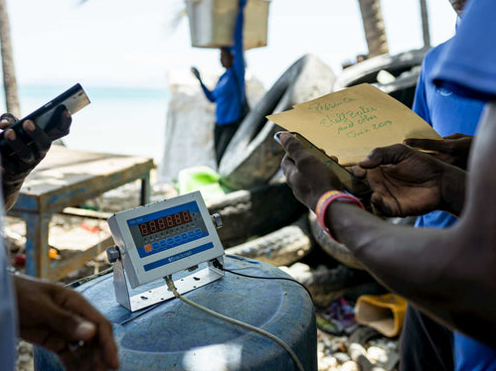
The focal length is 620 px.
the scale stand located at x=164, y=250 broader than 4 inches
Yes
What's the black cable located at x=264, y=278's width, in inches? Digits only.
0.2
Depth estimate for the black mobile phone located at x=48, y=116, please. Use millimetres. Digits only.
1078
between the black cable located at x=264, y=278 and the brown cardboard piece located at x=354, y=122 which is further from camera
black cable
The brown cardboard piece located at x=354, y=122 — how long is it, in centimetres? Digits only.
27.8
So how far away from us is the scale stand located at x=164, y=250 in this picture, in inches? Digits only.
41.3
